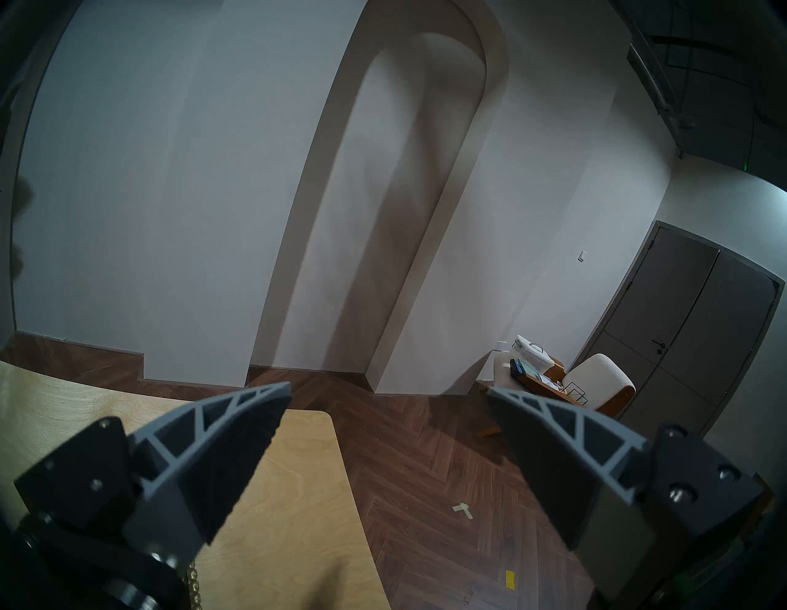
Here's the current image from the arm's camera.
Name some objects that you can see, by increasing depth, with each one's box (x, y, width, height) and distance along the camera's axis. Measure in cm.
1. white chair: [563, 354, 72, 63], 164.2 cm
2. white plastic container: [511, 335, 44, 39], 200.0 cm

